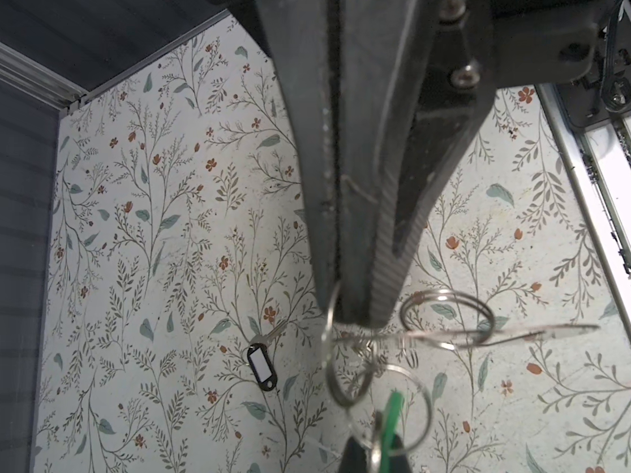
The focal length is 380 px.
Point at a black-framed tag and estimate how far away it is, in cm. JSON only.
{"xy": [259, 360], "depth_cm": 40.0}
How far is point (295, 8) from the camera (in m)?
0.074
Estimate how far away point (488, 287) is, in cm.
33.2
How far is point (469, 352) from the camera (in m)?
0.327
